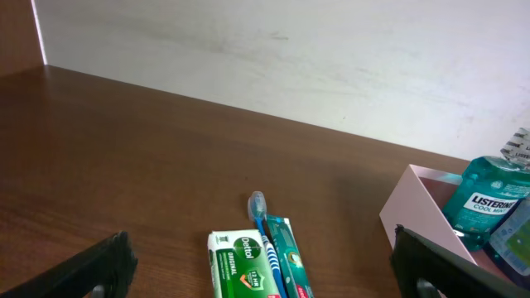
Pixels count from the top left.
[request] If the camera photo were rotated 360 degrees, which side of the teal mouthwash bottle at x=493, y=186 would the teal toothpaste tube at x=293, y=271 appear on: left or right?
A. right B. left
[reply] B
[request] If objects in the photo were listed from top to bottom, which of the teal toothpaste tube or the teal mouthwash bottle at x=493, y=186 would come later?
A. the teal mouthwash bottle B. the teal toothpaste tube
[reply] B
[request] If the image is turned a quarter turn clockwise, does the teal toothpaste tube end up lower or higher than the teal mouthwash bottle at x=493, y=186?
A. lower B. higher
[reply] B
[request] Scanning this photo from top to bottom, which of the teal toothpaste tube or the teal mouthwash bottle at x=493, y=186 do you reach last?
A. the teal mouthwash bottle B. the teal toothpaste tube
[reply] B
